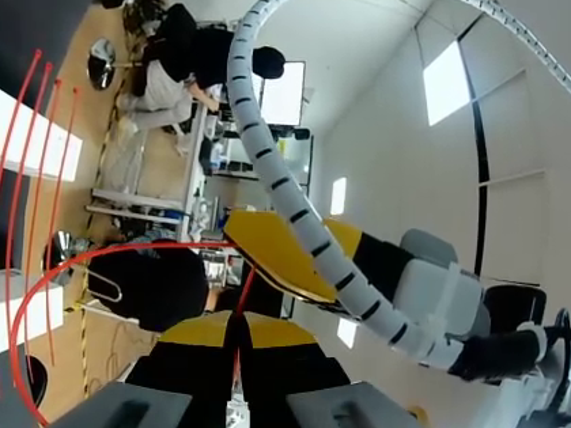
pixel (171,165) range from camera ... 370 centimeters
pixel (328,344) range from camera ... 412 centimeters
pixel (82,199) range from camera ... 156 centimeters
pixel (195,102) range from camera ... 180 centimeters
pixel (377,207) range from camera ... 338 centimeters
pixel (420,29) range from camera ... 228 centimeters
